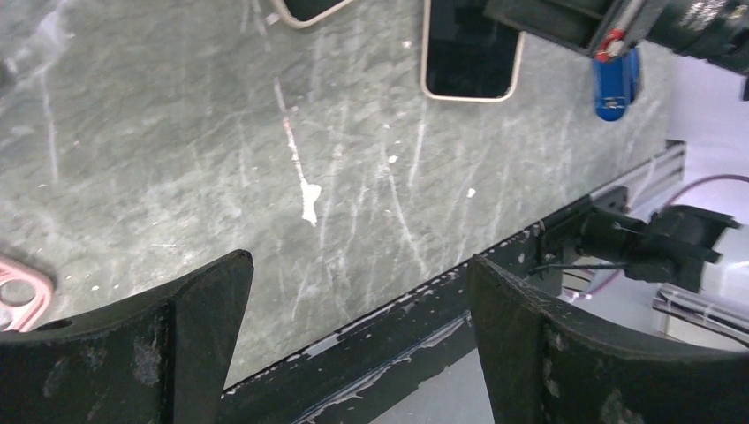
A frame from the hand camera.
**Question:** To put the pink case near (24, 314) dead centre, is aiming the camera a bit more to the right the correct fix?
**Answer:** no

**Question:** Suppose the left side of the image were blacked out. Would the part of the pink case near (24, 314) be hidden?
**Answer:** yes

